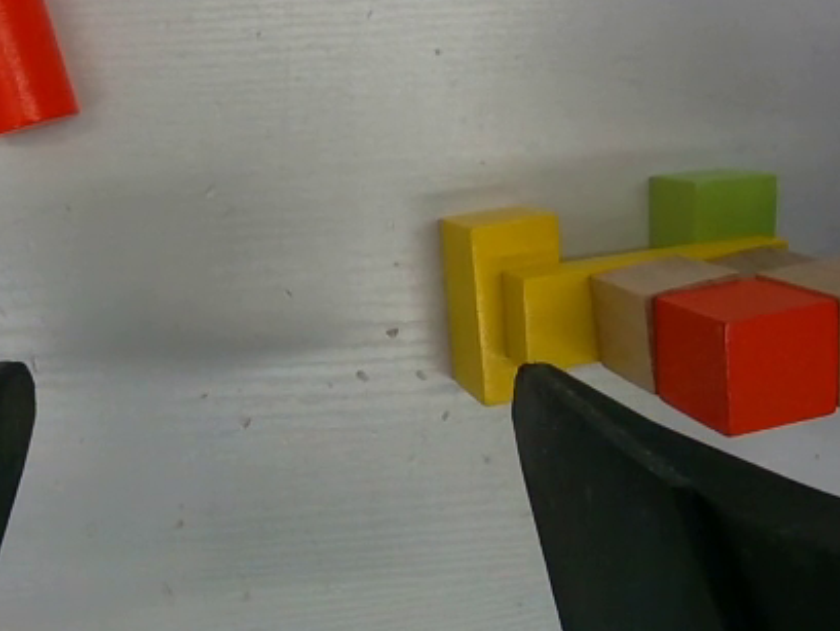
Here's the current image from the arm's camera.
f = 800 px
Which side of the red cube at [750, 344], right or left in the image, would need padding to protect it from a sideways knock against the yellow block at [493, 241]?
Answer:
Left
If someone pokes the right side of the red cube at [750, 344] from the camera's perspective, does it slide farther or closer with respect to the yellow block at [493, 241]?
Answer:
Closer
If the green block at [721, 204] were knocked straight sideways toward the farther of the photo's left and right edges, which edge would it head for, left or right?
Answer:
Left
If this photo were rotated a quarter turn anticlockwise, which part would the green block at [721, 204] end up in, top or bottom?
Answer:
Top
If a banner gradually covered the image from the top down, which of the green block at [721, 204] or the red cube at [750, 344] would be hidden first?
Answer:
The green block
